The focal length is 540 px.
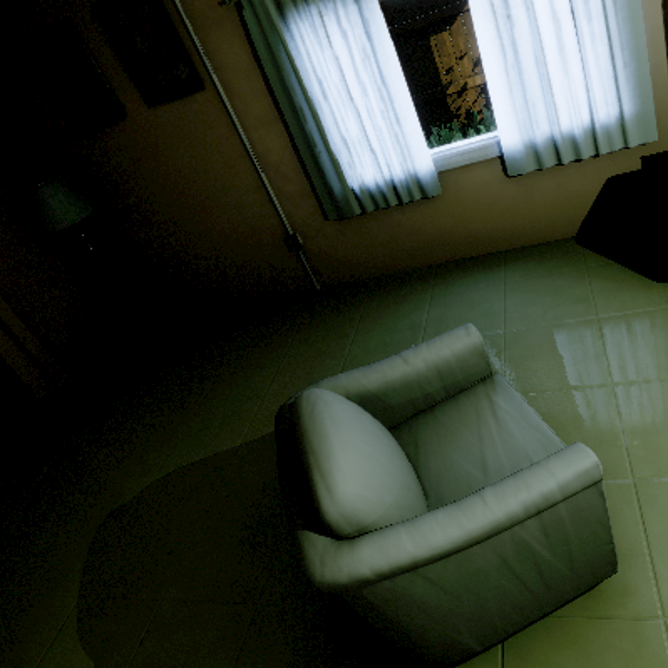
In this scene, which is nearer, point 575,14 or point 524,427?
point 524,427

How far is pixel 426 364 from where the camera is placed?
2.07 meters

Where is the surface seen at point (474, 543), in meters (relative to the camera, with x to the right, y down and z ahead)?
(0.38, 0.54, 1.48)

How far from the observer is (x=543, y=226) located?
3478 mm

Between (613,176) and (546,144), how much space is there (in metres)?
0.48

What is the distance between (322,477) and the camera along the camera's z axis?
5.09ft

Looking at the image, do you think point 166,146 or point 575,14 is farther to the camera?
point 166,146

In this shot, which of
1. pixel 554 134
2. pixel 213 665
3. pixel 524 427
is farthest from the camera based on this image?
pixel 554 134

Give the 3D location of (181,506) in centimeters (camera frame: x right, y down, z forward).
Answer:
(-78, 87, 303)

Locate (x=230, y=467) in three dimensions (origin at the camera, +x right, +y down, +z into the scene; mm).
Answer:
(-551, 702, 3101)

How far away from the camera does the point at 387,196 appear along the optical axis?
3570mm

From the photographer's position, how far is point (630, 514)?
199 cm

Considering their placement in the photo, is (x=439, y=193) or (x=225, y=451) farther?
(x=439, y=193)

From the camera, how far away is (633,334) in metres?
2.62

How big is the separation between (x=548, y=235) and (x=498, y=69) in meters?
1.19

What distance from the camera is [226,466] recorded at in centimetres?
312

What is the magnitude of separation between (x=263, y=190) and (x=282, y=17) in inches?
47.8

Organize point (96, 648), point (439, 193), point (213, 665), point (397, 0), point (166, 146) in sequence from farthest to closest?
point (397, 0), point (166, 146), point (439, 193), point (96, 648), point (213, 665)

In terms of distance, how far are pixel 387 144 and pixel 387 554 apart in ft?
8.59

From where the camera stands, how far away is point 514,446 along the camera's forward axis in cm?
183

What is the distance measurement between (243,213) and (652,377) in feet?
9.64

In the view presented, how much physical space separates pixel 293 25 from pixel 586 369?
99.7 inches

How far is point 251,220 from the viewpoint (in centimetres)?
408
